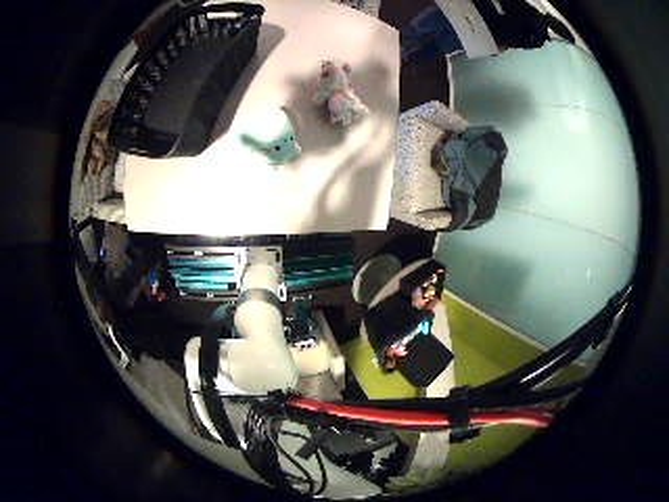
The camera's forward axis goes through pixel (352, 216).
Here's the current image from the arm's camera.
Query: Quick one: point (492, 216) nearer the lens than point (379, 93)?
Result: nope
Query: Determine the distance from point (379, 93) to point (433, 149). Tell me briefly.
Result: About 28.8 inches.
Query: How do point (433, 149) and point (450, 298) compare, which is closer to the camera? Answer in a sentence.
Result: Point (433, 149) is closest.
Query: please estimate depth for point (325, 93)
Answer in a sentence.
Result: That's 11.3 inches.
